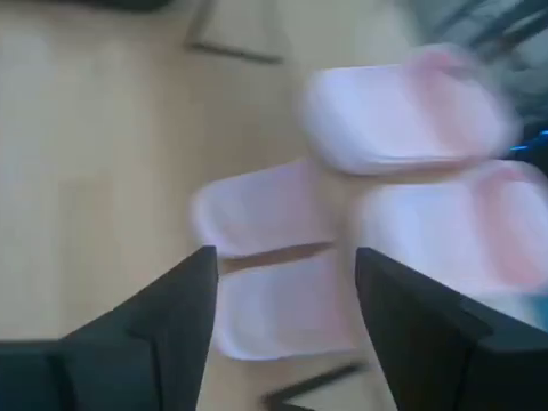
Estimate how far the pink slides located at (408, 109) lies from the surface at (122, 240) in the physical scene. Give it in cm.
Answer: That's roughly 25.2 cm.
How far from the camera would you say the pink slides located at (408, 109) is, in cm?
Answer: The camera is 28.8 cm from the pink slides located at (408, 109).
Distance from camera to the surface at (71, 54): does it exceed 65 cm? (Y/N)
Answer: N
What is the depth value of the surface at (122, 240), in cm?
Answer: That's 30.7 cm.
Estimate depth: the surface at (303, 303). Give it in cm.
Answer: About 35.9 cm from the camera.
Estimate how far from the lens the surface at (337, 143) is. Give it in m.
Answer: Maybe 0.238 m.
